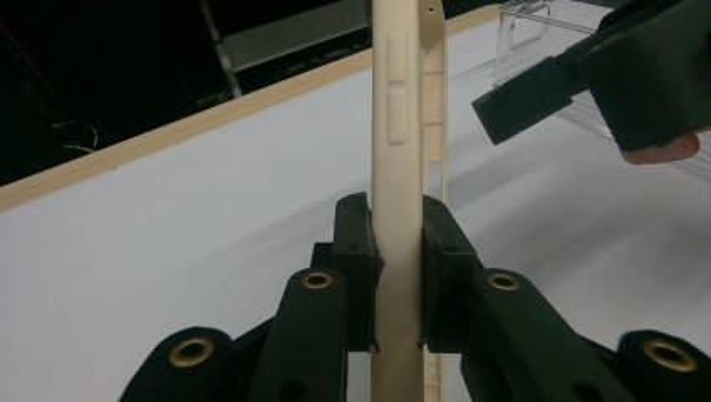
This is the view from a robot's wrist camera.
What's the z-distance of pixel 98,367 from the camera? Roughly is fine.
It's roughly 20 centimeters from the lens.

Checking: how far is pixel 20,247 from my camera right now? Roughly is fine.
It's about 29 centimeters away.

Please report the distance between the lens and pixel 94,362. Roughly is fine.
I'd estimate 21 centimeters.

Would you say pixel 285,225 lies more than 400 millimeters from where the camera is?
Nope

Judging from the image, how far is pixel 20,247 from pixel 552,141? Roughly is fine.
Close to 43 centimeters.

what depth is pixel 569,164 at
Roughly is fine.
I'd say 27 centimeters.

